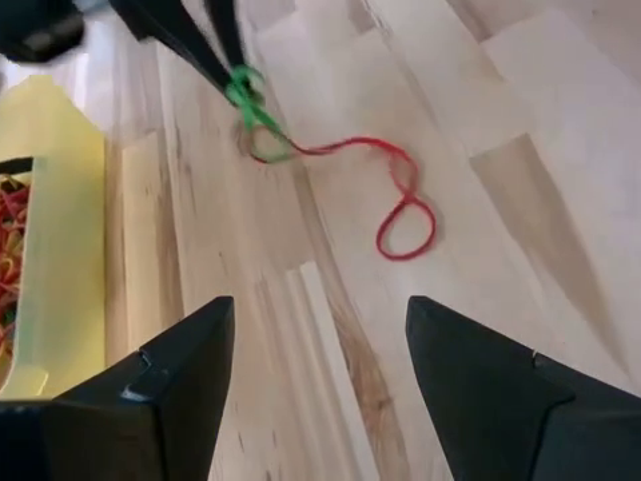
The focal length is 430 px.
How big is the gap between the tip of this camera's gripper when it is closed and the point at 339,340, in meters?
0.104

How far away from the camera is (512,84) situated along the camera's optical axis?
235mm

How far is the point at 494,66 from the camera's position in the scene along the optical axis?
24.4cm

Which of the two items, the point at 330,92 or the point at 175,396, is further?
the point at 330,92

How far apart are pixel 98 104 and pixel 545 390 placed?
0.426 meters

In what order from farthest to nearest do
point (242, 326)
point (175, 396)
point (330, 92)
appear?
point (330, 92)
point (242, 326)
point (175, 396)

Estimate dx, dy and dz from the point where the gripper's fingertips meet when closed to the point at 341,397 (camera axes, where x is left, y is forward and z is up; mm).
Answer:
(-7, 88, -51)

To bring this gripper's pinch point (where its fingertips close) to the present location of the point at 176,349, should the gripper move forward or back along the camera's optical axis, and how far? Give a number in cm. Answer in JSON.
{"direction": "back", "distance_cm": 3.7}

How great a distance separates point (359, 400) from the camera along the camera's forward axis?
0.194 metres

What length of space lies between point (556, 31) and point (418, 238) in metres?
0.137

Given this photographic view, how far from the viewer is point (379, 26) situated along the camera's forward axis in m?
0.291

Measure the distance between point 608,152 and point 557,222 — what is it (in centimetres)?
4.0

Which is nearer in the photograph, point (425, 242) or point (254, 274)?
point (425, 242)

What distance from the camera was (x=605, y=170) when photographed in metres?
0.199

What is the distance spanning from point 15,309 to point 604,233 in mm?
348

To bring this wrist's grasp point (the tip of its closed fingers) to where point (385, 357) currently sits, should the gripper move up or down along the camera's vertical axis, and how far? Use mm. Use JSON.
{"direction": "down", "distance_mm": 33}

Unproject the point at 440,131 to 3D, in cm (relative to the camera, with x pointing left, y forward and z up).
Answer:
(-6.4, 23.9, 5.9)

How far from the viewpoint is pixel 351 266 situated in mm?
224

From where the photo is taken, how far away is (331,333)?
0.212 metres

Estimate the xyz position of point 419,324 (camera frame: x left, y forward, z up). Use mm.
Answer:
(-22, 99, -19)

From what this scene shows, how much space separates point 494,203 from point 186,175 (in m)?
0.201

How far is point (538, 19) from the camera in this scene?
0.809ft

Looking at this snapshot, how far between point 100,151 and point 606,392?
1.214 ft

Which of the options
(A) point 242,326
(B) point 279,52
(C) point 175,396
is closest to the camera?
(C) point 175,396

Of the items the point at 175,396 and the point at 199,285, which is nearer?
the point at 175,396

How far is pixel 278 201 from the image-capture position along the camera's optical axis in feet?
0.852

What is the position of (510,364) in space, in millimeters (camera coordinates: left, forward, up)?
(-31, 72, -20)
